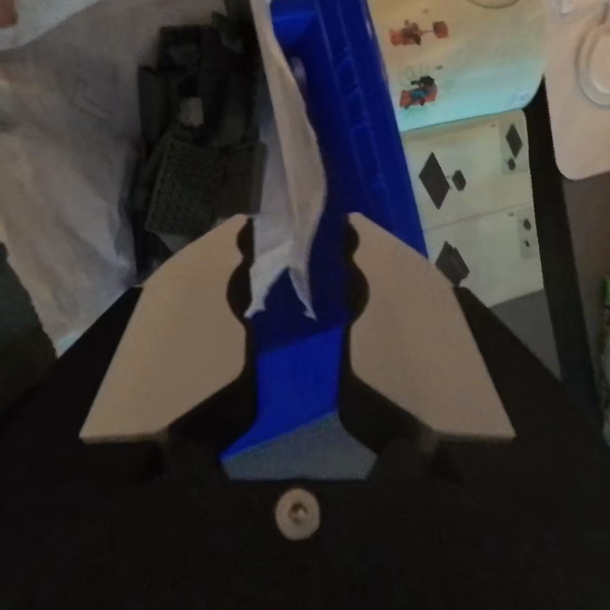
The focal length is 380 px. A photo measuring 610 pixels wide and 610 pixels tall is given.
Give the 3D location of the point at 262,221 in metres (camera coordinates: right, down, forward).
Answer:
(-0.021, -0.045, 0.192)

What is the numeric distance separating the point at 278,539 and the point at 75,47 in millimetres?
207

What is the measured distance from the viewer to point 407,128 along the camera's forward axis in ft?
1.060

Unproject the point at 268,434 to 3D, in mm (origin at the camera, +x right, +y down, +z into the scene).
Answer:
(-27, 91, 303)

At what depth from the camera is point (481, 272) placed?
1.341 feet

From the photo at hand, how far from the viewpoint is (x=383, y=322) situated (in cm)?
8.6

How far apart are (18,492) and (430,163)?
0.385 metres

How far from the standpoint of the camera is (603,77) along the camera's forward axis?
0.386m

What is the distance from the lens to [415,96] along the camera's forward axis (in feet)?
1.002

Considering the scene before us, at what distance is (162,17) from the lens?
0.172 meters

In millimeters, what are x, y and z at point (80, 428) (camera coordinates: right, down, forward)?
(-37, 19, 67)

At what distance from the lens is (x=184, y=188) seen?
7.72 inches

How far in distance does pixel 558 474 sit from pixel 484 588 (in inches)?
0.91

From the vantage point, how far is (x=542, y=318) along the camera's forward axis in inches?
17.52

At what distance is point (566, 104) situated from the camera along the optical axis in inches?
15.28
